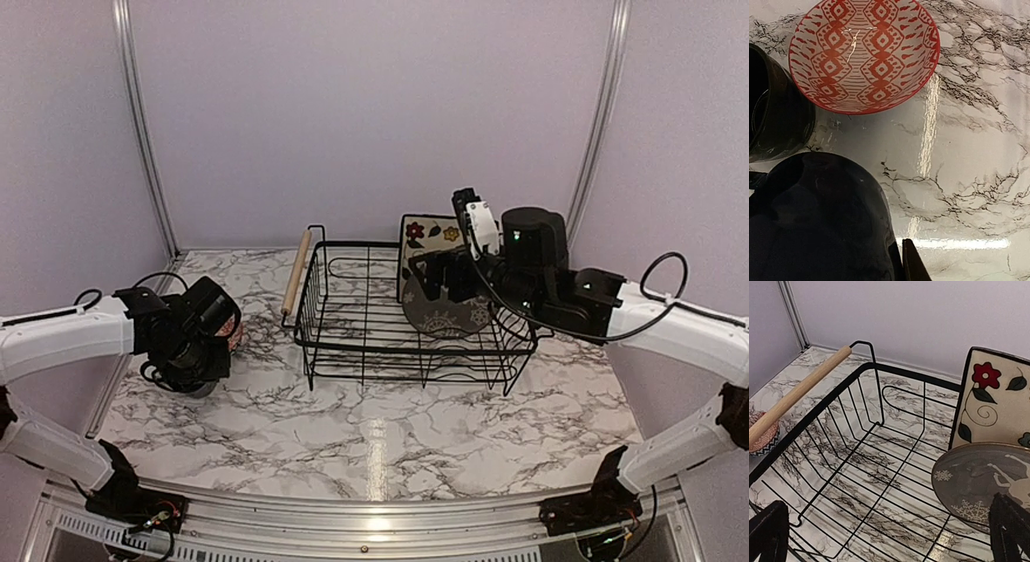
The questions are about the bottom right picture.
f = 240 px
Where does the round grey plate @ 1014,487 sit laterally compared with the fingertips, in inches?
right by 6.2 inches
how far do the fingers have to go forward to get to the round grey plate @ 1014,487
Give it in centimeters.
10.9 centimeters
